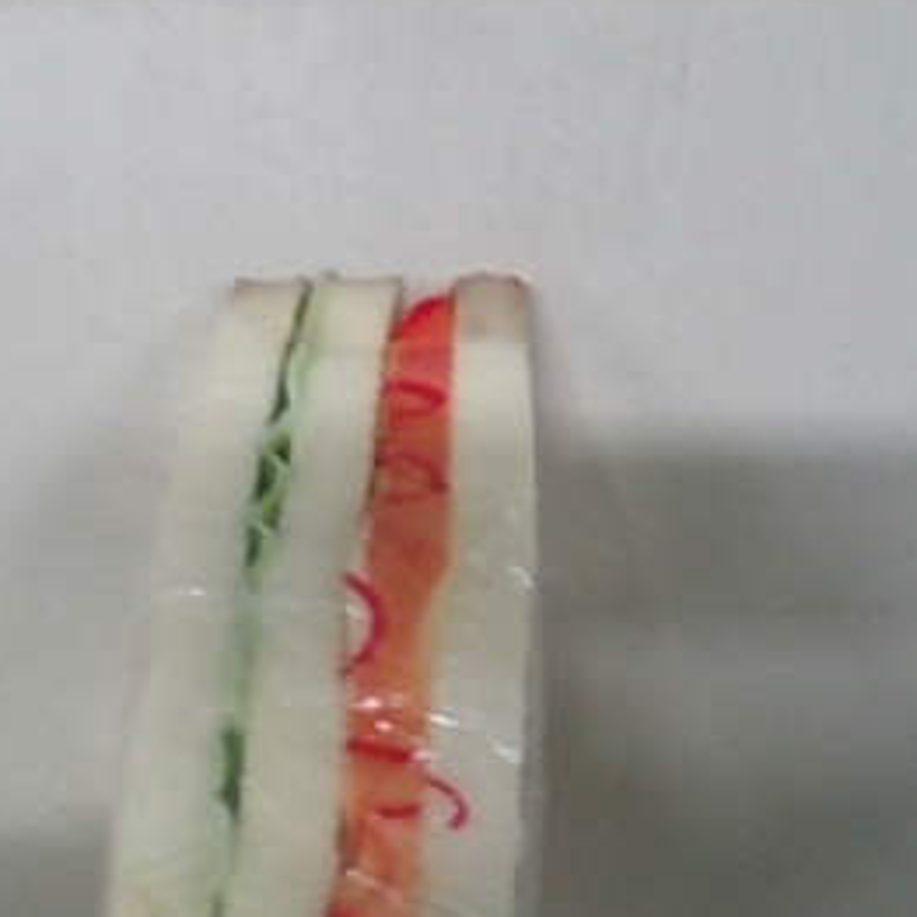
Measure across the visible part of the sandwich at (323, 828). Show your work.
True span: about 4.9 cm
Edge pixels: (114, 815), (533, 841)
Span in the image = sqrt((533 - 114)^2 + (841 - 815)^2) = 420 px
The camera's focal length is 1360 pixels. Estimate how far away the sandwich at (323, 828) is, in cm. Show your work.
Distance = focal length * true span / span in the image = 1360 * 4.9 / 420 = 15.9 cm
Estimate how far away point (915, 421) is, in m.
0.22
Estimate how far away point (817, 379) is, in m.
0.22
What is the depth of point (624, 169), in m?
0.21
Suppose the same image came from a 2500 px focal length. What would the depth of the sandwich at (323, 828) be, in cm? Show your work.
Distance = focal length * true span / span in the image = 2500 * 4.9 / 420 = 29.2 cm
